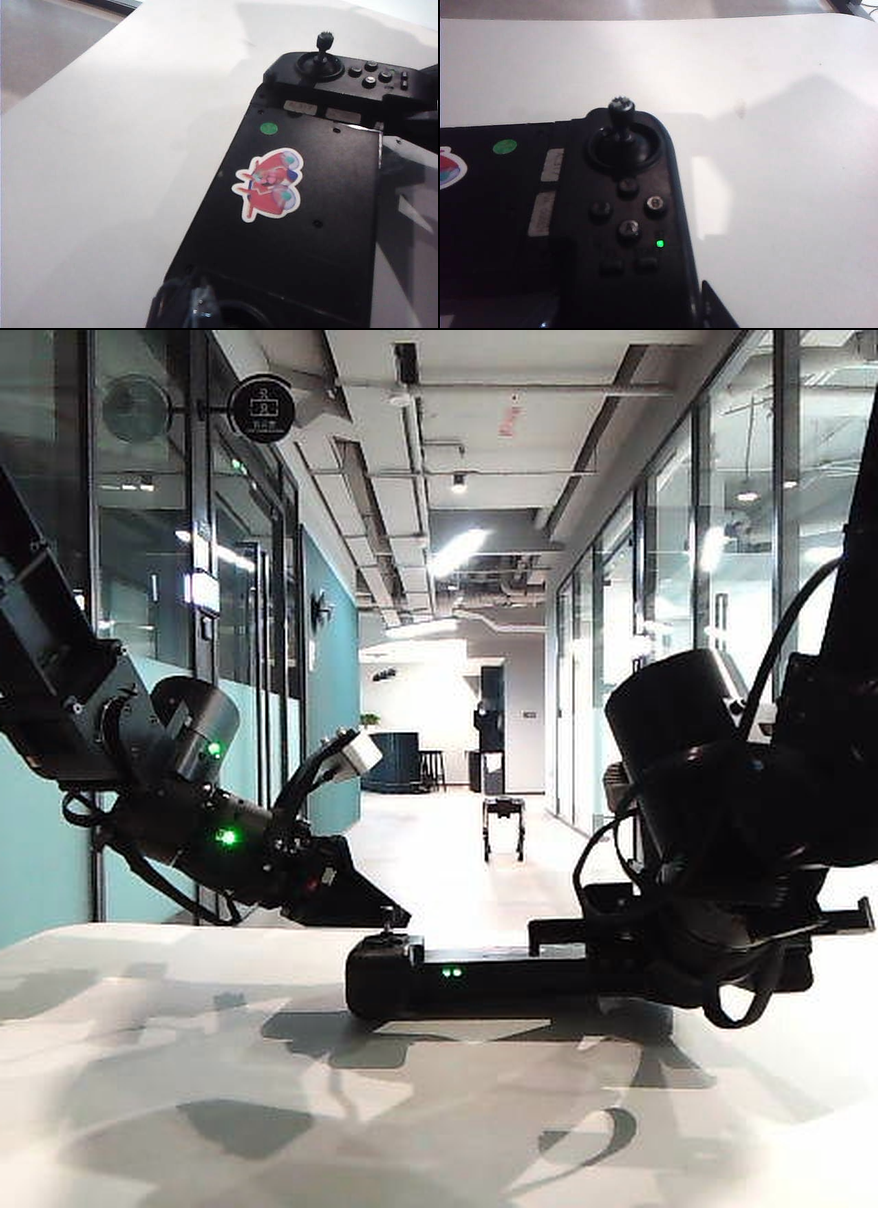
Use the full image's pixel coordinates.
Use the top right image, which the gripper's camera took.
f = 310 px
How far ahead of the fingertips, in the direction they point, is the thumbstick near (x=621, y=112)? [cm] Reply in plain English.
Measured along the approach axis, the fingertips are short of the thumbstick near (x=621, y=112) by 3.8 centimetres.
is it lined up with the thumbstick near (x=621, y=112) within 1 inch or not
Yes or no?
No
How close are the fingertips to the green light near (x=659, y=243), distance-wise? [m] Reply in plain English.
Straight-line range from the fingertips to the green light near (x=659, y=243): 0.017 metres.
